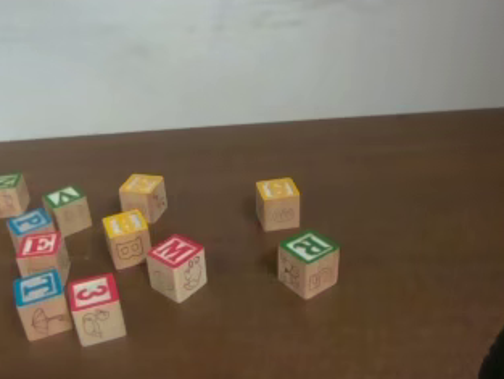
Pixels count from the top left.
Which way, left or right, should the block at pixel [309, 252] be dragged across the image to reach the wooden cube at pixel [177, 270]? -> Left
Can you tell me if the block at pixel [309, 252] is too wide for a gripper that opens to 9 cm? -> Nope
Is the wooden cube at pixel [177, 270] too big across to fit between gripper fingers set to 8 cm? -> Nope
